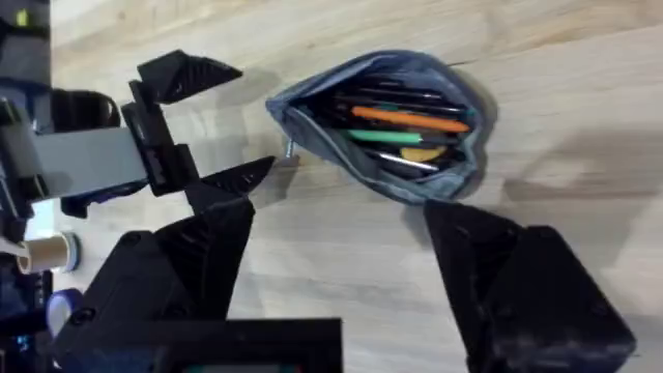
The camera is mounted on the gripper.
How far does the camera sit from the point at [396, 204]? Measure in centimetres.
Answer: 40.4
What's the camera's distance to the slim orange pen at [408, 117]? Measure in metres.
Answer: 0.360
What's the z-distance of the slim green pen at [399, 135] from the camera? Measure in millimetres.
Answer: 360
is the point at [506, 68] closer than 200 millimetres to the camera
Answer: No.
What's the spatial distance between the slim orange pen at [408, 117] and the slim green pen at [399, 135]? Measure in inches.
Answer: 0.7
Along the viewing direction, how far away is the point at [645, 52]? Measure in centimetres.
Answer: 30.2
